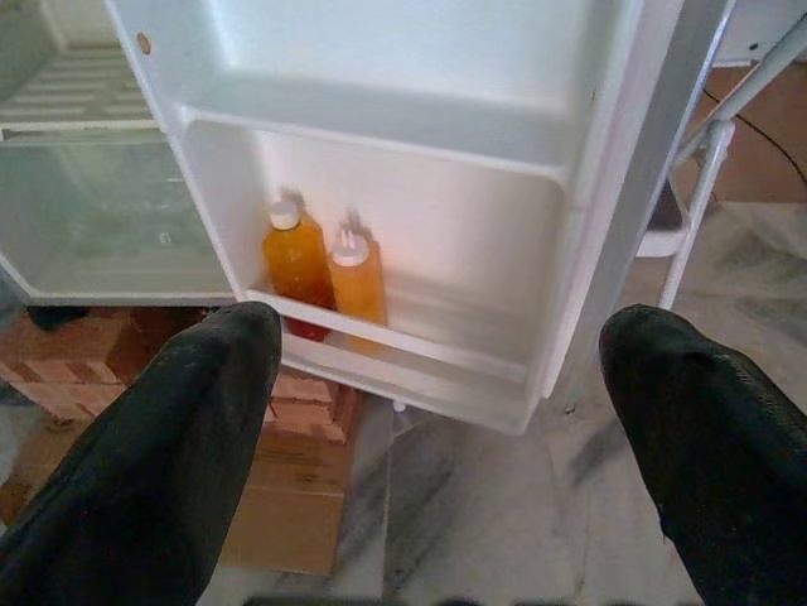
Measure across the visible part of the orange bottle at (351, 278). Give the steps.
True size ≈ 5.3 cm
Edges: (332, 280), (381, 275)
Size in the image = √((381 - 332)² + (280 - 275)²) = 49 px
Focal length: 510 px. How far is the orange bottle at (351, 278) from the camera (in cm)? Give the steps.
Depth = focal length × true size / size in the image = 510 × 5.3 / 49 = 55.2 cm
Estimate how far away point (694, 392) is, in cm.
7.1
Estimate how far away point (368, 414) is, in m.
0.921
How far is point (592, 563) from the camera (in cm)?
76.4
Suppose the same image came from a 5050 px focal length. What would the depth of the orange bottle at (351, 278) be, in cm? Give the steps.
Depth = focal length × true size / size in the image = 5050 × 5.3 / 49 = 546.2 cm
